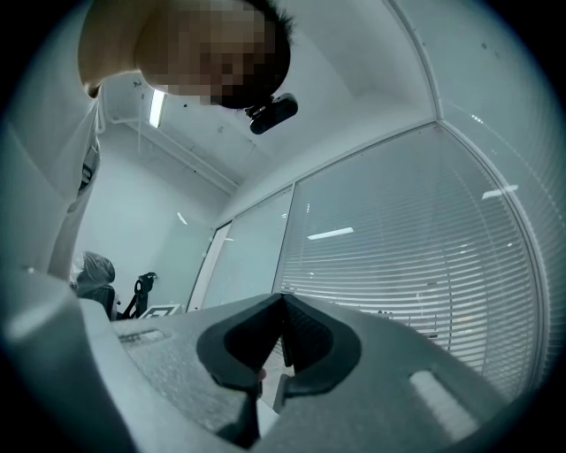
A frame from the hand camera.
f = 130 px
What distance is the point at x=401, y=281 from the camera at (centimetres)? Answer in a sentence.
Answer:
Relative to the camera, the point at x=401, y=281 sits at a depth of 40 centimetres.
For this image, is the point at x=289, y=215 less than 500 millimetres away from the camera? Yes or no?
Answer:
no
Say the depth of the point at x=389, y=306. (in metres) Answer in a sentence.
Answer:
The point at x=389, y=306 lies at roughly 0.38 metres from the camera.
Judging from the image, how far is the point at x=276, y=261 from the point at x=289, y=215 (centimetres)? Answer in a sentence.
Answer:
A straight line from the point at x=276, y=261 to the point at x=289, y=215 would be 36 centimetres long.
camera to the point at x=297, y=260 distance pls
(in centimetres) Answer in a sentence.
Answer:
From the lens, the point at x=297, y=260 is about 80 centimetres away.
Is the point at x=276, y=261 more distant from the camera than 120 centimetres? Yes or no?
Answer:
no
